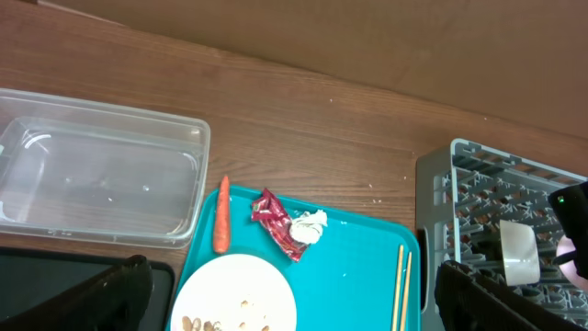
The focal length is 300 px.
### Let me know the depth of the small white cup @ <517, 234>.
522 mm

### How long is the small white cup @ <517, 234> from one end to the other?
103 mm

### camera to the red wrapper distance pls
509 mm

